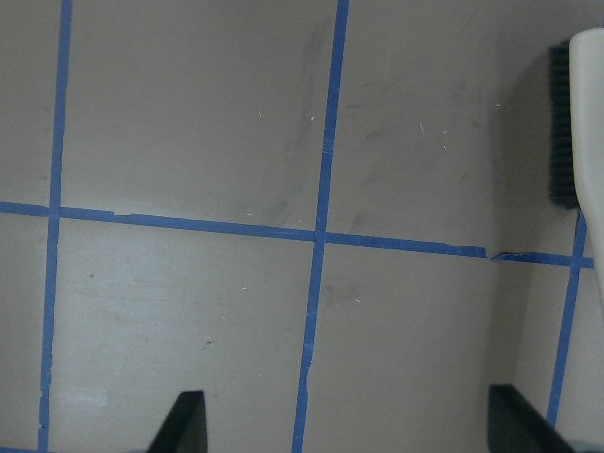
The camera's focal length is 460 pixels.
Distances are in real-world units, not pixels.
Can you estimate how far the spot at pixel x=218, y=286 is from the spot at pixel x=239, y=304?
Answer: roughly 2.6 centimeters
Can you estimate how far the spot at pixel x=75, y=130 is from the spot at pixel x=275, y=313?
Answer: roughly 24.5 centimeters
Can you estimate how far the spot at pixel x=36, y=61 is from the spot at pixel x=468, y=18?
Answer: roughly 38.3 centimeters
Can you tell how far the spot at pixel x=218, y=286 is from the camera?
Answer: roughly 43.1 centimeters
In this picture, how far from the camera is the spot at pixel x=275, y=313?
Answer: roughly 43.3 centimeters
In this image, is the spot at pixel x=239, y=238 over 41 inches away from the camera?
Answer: no
